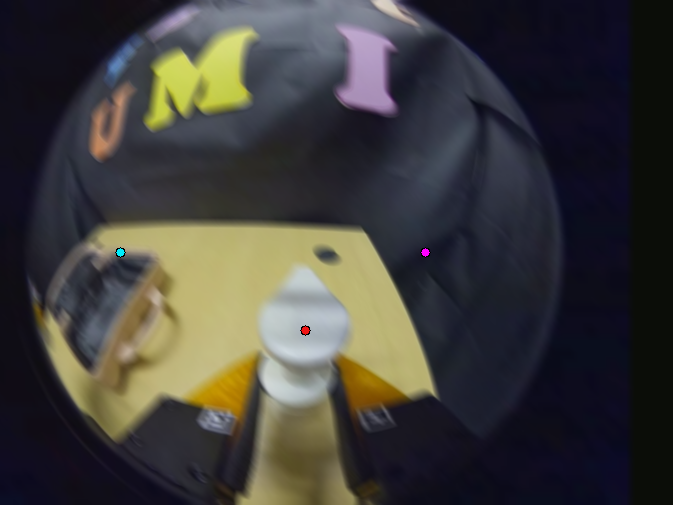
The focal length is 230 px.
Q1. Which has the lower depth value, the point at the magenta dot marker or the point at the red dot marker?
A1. Should be the point at the red dot marker.

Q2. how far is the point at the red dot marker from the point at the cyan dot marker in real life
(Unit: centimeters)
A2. approx 51.9 centimetres

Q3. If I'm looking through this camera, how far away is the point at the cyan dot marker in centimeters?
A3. Approximately 33.1 centimetres.

